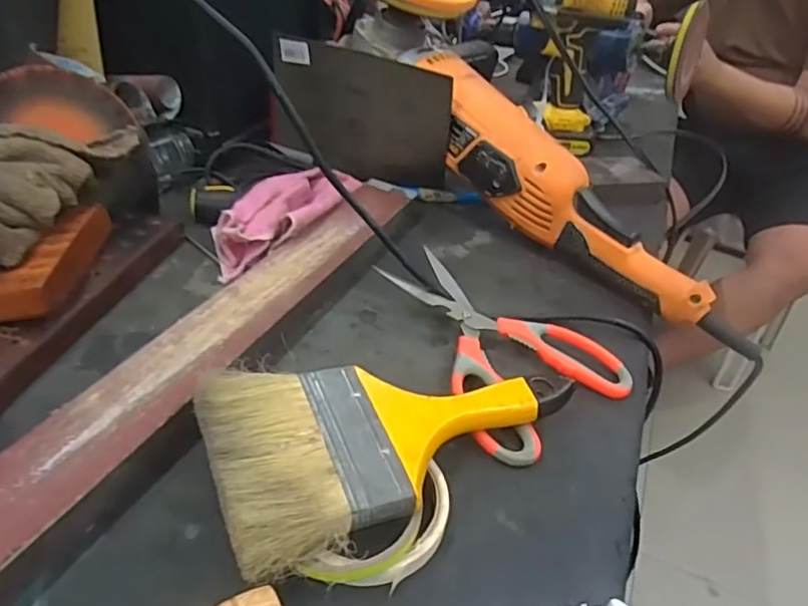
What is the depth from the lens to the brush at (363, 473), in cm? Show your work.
Edge pixels: (215, 484), (537, 399)
True size across the line of sight ≈ 18.3 cm
Apparent size = sqrt((537 - 215)^2 + (484 - 399)^2) = 333 px
Focal length ≈ 600 px
Distance = focal length * true size / apparent size = 600 * 18.3 / 333 = 33.0 cm
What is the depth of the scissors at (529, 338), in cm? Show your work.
Edge pixels: (376, 266), (520, 466)
True size across the line of sight ≈ 17.7 cm
Apparent size = sqrt((520 - 376)^2 + (466 - 266)^2) = 246 px
Distance = focal length * true size / apparent size = 600 * 17.7 / 246 = 43.2 cm
